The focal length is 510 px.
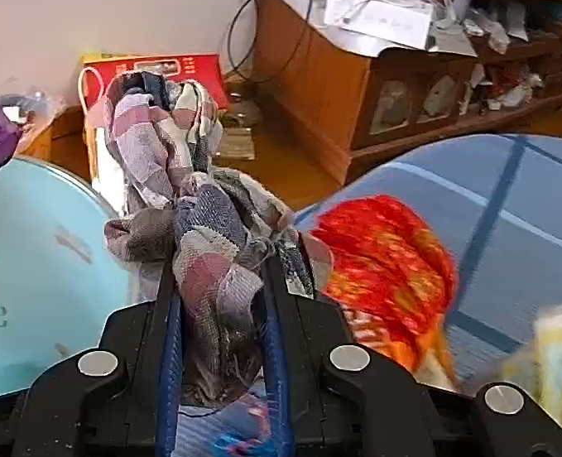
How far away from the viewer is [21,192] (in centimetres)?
31.1

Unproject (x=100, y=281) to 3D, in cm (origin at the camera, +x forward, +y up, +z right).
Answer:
(31.9, -3.7, -11.6)

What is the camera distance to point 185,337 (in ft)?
0.34

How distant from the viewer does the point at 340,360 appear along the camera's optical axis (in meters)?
0.08

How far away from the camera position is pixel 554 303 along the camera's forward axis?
0.27 meters

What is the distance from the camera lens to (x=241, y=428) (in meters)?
0.19

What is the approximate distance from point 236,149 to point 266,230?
4.177 ft

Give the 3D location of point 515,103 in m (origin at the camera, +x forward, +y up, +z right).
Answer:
(1.626, 0.402, 0.833)

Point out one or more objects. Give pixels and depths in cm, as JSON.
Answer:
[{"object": "blue checked bed", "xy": [553, 208], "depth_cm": 33.4}, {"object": "plaid cloth", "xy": [197, 233], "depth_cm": 11.2}]

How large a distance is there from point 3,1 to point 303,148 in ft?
2.94

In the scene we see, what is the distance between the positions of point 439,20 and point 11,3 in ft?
3.50

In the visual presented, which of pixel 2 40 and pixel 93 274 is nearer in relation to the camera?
pixel 93 274

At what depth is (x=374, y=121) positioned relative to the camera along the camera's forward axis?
1.26 meters

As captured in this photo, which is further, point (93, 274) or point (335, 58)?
point (335, 58)

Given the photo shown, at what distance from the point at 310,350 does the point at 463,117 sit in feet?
5.10

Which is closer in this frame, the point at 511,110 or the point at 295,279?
the point at 295,279

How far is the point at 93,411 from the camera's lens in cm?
7.2

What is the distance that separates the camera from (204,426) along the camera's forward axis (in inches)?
7.39
